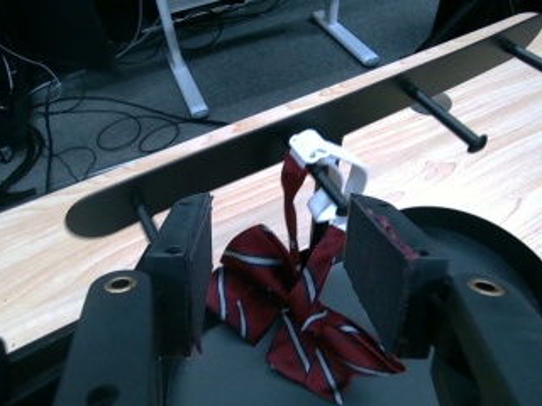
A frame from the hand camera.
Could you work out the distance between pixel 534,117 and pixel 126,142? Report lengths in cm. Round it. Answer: 127
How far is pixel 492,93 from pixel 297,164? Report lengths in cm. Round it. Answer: 41
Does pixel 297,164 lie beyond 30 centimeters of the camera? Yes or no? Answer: no
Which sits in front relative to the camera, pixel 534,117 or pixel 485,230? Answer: pixel 485,230
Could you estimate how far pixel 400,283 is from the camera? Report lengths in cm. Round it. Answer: 8
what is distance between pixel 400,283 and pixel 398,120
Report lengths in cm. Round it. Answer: 39
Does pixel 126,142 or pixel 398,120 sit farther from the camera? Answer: pixel 126,142
